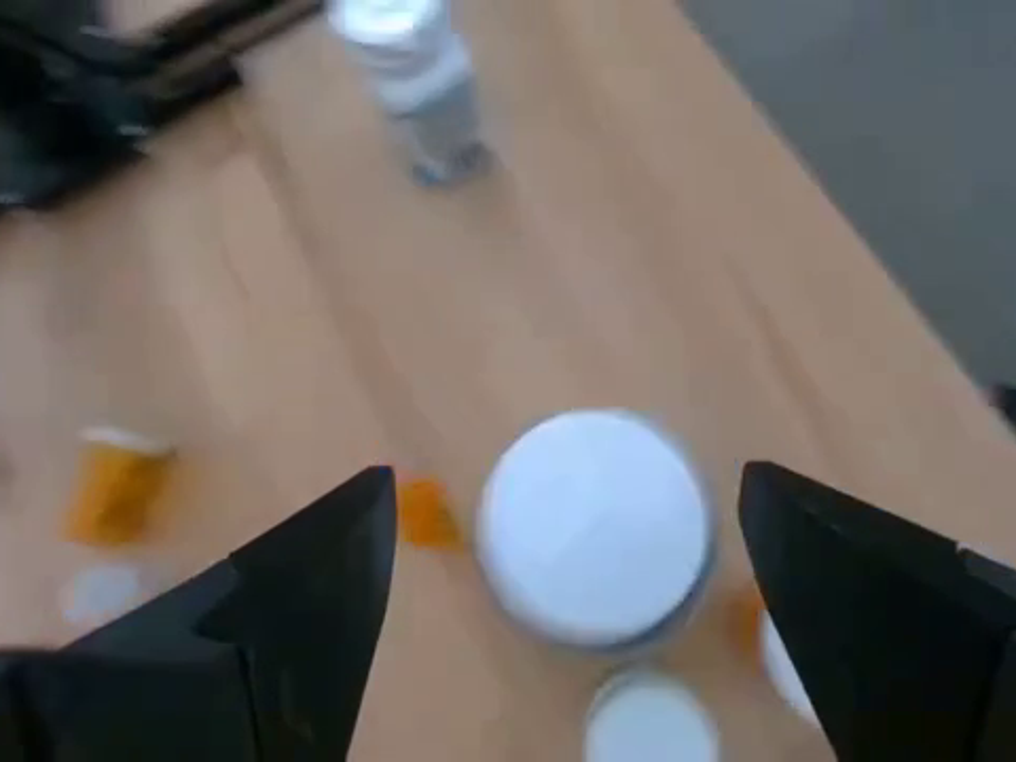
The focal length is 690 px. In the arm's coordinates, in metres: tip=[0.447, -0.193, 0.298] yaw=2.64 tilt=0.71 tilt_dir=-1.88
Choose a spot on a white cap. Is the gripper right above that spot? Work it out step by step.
White cap: at (593, 525)
Going straight down, the gripper lands at: (603, 550)
Error right in the picture ≈ -0.002 m
Error up in the picture ≈ 0.007 m
Picture right, in the arm's axes = (cos(yaw), sin(yaw)) = (cos(2.64), sin(2.64)) = (-0.877, 0.481)
Picture up, in the arm's axes = (-sin(yaw), cos(yaw)) = (-0.481, -0.877)
Move = error right × picture right + error up × picture up = -0.002 × (-0.877, 0.481) + 0.007 × (-0.481, -0.877) = (-0.002, -0.007) m
Target = tip + move = (0.447, -0.193) + (-0.002, -0.007) = (0.445, -0.200) m
Length of the move = √((-0.002)² + (-0.007)²) = 0.007 m
Lined up (within 0.02 m)? 0.007 < 0.02, so yes
